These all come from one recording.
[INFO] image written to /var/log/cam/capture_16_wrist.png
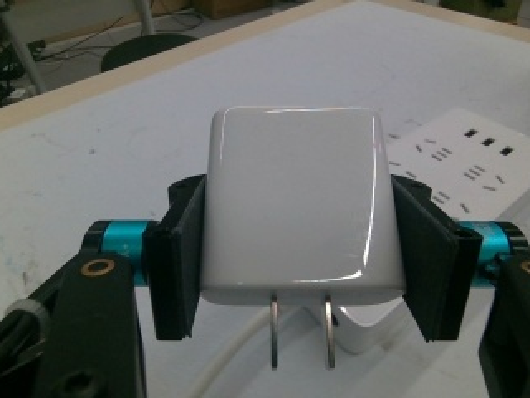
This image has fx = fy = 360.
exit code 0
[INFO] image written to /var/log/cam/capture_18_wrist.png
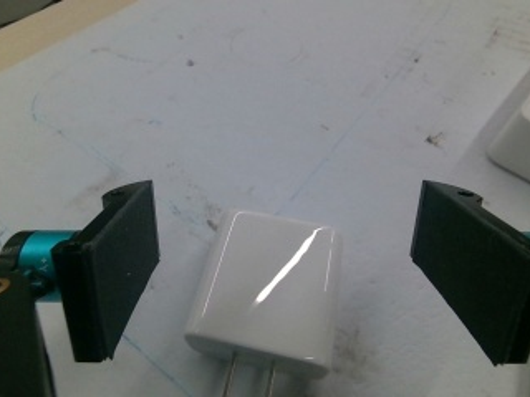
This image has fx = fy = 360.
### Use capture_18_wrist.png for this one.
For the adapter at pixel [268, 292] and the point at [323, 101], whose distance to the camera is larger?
The more distant is the point at [323, 101].

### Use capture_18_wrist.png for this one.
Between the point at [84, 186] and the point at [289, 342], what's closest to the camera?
The point at [289, 342] is in front.

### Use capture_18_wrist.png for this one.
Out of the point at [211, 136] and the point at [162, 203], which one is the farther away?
The point at [211, 136], by depth.

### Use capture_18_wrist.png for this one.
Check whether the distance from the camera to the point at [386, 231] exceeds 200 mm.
nope

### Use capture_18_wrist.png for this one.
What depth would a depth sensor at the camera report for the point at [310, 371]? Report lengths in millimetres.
It's roughly 112 mm from the lens.

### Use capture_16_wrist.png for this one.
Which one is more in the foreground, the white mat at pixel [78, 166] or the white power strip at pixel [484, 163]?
It looks like the white power strip is nearer.

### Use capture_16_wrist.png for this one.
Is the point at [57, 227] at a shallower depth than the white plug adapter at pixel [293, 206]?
nope

